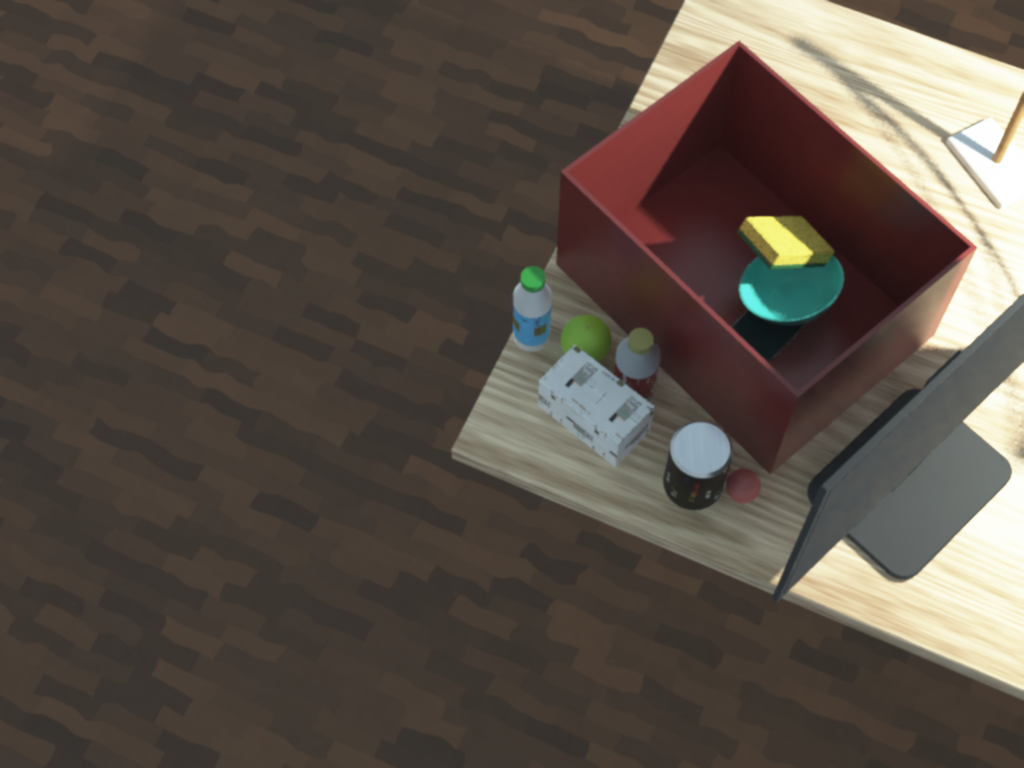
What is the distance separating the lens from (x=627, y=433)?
1.988 meters

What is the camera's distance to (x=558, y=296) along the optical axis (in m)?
2.155

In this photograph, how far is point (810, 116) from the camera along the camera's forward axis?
6.672 feet

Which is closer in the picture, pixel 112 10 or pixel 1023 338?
pixel 1023 338

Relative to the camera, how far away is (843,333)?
2.128 meters

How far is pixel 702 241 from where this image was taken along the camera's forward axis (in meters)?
2.189

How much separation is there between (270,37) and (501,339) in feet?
2.824

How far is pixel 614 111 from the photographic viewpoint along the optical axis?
10.993 ft

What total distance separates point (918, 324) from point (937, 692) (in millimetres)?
1029

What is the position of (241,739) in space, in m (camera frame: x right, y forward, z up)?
(-0.457, 2.779, -0.600)

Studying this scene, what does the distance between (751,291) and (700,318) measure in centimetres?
23.0

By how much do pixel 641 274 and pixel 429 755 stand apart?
1132 millimetres

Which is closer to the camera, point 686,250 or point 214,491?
point 686,250

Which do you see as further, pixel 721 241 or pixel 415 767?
pixel 415 767

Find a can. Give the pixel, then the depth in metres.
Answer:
(697, 465), 1.928 metres

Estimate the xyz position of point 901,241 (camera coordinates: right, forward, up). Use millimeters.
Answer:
(484, 2044, 177)

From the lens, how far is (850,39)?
2341mm

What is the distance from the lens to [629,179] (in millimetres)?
2127
